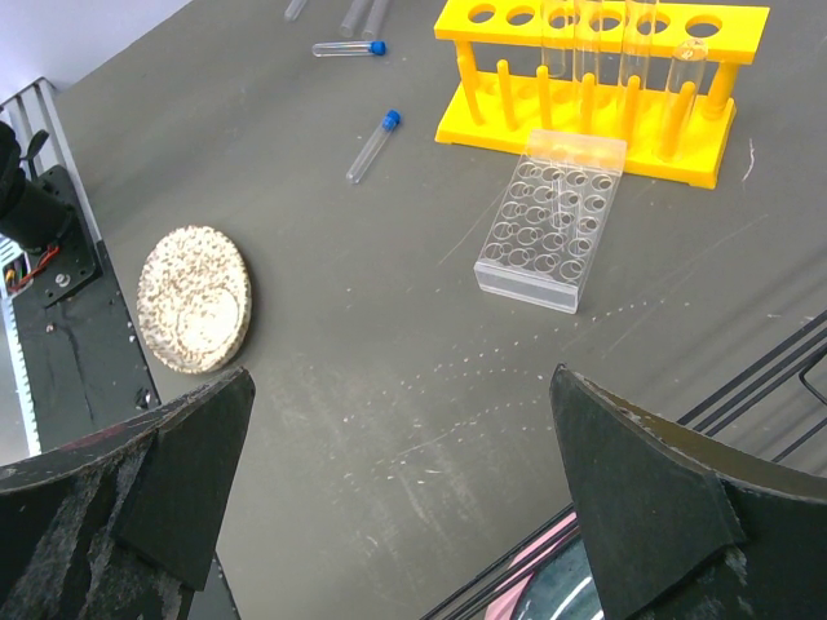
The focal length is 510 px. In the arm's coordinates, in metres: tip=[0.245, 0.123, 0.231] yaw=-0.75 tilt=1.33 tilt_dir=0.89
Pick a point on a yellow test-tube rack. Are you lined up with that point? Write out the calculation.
Yellow test-tube rack: at (495, 109)
Spot straight below the gripper: (484, 482)
Gap right in the image ≈ 0.031 m
Gap up in the image ≈ 0.314 m
Image right, in the arm's axes = (cos(yaw), sin(yaw)) = (cos(-0.75), sin(-0.75)) = (0.732, -0.682)
Image up, in the arm's axes = (-sin(yaw), cos(yaw)) = (0.682, 0.732)
Move = gap right × image right + gap up × image up = 0.031 × (0.732, -0.682) + 0.314 × (0.682, 0.732) = (0.237, 0.209) m
Target = tip + move = (0.245, 0.123) + (0.237, 0.209) = (0.482, 0.332) m
Length of the move = √(0.237² + 0.209²) = 0.316 m
Lined up (within 0.02 m)? 0.316 ≥ 0.02, so no
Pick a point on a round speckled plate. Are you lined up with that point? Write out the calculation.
Round speckled plate: at (194, 287)
Spot straight below the gripper: (484, 482)
Gap right in the image ≈ -0.262 m
Gap up in the image ≈ 0.183 m
Image right, in the arm's axes = (cos(yaw), sin(yaw)) = (cos(-0.75), sin(-0.75)) = (0.732, -0.682)
Image up, in the arm's axes = (-sin(yaw), cos(yaw)) = (0.682, 0.732)
Move = gap right × image right + gap up × image up = -0.262 × (0.732, -0.682) + 0.183 × (0.682, 0.732) = (-0.067, 0.313) m
Target = tip + move = (0.245, 0.123) + (-0.067, 0.313) = (0.178, 0.436) m
Length of the move = √((-0.067)² + 0.313²) = 0.320 m
Lined up (within 0.02 m)? 0.320 ≥ 0.02, so no
